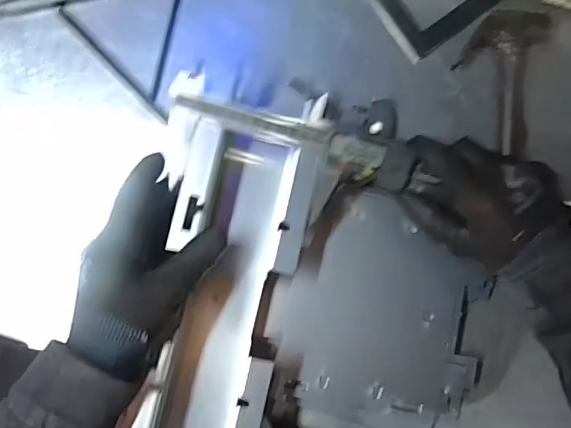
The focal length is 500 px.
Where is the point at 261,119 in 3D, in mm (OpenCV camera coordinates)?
(-18, -75, 398)

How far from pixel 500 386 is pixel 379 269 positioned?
0.174 meters

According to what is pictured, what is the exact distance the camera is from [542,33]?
1.578ft

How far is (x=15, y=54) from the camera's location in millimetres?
459

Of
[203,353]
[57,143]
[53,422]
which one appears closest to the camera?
[53,422]

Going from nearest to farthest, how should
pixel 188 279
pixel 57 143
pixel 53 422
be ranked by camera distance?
1. pixel 53 422
2. pixel 188 279
3. pixel 57 143

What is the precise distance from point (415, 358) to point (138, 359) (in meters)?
0.247

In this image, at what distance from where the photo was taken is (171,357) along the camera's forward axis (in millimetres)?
385

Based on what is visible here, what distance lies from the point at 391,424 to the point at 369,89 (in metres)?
0.326

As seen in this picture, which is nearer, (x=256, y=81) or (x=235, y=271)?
(x=235, y=271)

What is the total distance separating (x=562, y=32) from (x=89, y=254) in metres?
0.505

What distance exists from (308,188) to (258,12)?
20.0cm

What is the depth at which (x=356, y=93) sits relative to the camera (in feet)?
1.638

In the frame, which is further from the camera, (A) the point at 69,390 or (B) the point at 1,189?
(B) the point at 1,189

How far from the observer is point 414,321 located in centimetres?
45.4

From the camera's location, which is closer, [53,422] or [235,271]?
[53,422]

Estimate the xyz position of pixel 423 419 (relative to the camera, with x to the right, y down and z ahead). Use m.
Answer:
(0.128, 0.191, 0.451)

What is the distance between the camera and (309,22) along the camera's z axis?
494 mm

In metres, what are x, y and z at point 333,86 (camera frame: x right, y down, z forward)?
(0.048, -0.128, 0.496)

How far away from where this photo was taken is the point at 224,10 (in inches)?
18.96

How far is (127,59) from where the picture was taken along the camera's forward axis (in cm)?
46.7

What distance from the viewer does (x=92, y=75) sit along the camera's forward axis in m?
0.469

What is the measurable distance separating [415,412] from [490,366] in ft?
0.317
